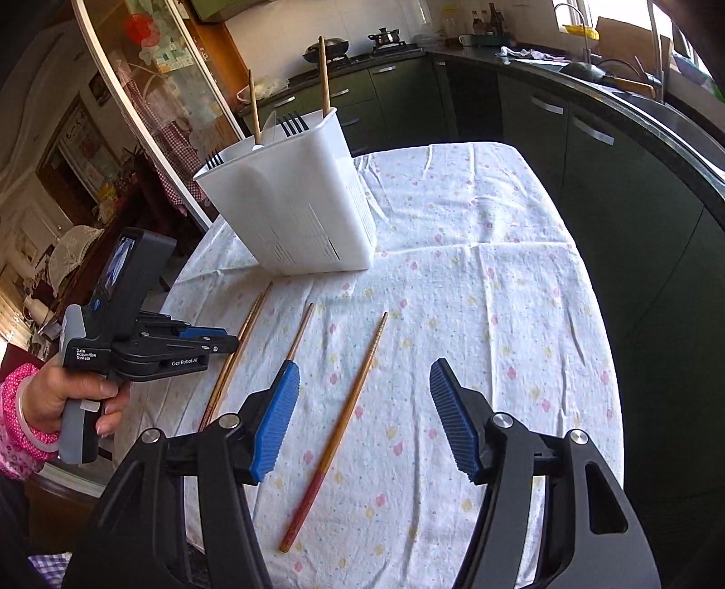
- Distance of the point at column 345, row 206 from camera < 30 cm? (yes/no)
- yes
